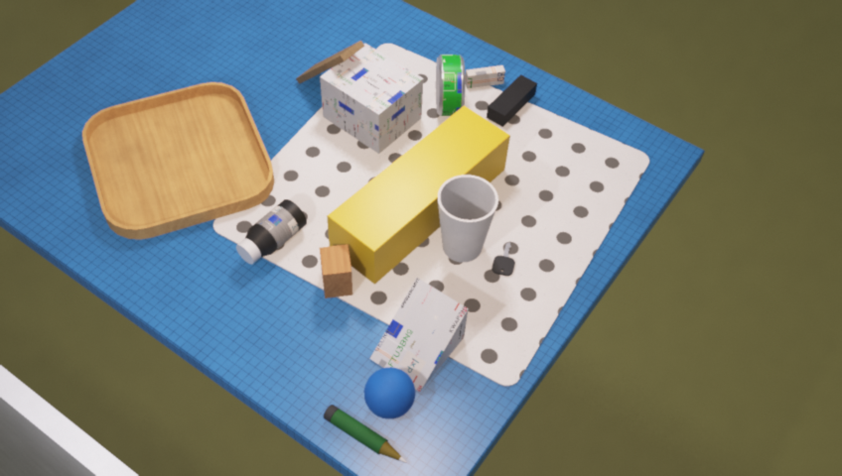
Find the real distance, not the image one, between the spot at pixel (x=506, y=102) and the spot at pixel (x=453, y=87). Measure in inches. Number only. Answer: 3.7
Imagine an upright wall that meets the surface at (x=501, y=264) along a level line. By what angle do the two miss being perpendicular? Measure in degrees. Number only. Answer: 1
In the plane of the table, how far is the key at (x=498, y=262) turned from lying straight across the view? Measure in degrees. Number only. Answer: 75
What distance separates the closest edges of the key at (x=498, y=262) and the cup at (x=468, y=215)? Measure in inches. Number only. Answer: 0.7
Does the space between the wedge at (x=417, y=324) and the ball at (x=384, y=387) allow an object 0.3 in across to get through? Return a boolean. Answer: true
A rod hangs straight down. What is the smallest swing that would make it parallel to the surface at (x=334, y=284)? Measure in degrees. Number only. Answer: 0
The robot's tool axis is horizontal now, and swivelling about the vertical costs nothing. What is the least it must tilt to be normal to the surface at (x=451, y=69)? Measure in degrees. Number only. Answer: 74
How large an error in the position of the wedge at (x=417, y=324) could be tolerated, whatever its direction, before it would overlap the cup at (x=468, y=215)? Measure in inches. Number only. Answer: 3.0
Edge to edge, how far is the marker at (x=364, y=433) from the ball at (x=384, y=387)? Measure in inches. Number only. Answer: 0.6
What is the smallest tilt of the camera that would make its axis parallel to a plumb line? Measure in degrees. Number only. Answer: 37
